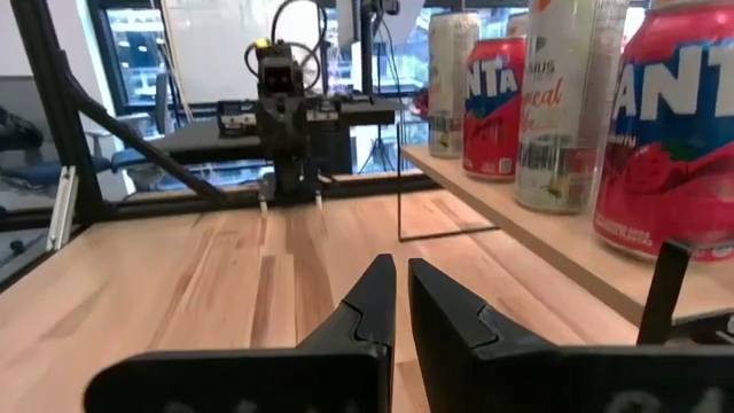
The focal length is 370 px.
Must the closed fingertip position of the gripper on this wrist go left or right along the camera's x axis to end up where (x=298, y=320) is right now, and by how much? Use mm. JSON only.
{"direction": "left", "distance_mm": 91}

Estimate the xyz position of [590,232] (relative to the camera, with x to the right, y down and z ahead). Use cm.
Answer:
(13.6, 1.6, 23.2)

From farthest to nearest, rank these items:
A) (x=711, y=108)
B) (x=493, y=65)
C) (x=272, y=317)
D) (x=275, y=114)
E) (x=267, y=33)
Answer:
1. (x=267, y=33)
2. (x=275, y=114)
3. (x=272, y=317)
4. (x=493, y=65)
5. (x=711, y=108)

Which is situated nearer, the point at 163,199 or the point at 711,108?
the point at 711,108

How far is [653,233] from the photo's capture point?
18.2 cm

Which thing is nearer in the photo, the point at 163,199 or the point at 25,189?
the point at 163,199

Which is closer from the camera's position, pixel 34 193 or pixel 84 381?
pixel 84 381

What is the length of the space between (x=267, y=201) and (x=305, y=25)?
9.578ft

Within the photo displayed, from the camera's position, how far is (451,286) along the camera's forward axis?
0.083 meters

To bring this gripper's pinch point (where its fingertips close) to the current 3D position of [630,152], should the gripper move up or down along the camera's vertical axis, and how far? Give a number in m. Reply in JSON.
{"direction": "up", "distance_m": 0.046}

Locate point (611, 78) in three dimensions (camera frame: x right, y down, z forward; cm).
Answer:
(14.7, -7.9, 22.7)

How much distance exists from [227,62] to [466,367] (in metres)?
3.614

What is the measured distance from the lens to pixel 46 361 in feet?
1.135

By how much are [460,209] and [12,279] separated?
26.81 inches

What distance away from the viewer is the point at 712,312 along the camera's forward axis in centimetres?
15.5

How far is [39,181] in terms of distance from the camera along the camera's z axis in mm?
2517

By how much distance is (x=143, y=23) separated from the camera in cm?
322.5

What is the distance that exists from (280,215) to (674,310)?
0.618m

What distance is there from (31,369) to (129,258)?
0.725 feet

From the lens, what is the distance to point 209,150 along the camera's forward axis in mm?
1075

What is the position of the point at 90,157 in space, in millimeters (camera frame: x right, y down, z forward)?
(-511, -87, 658)

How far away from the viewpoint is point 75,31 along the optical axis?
2.945m

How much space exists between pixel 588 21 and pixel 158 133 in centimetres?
329.1

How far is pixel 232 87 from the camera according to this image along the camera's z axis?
10.681 ft

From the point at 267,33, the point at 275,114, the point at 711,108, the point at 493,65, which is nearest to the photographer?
the point at 711,108

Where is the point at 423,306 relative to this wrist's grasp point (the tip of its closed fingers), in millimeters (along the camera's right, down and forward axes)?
(1, 5, -24)

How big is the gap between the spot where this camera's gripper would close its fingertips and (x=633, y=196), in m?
0.145
